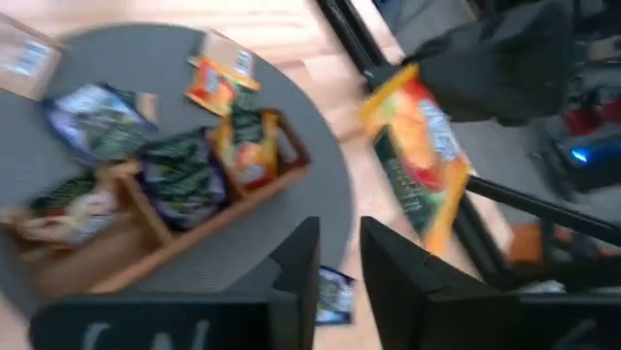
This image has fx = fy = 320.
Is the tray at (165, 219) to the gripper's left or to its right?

Left.

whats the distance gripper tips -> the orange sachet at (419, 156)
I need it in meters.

0.061 m.

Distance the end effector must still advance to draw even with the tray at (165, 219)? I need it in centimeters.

14.1 cm.

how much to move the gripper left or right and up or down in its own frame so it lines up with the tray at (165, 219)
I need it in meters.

Left 0.136 m, down 0.068 m.

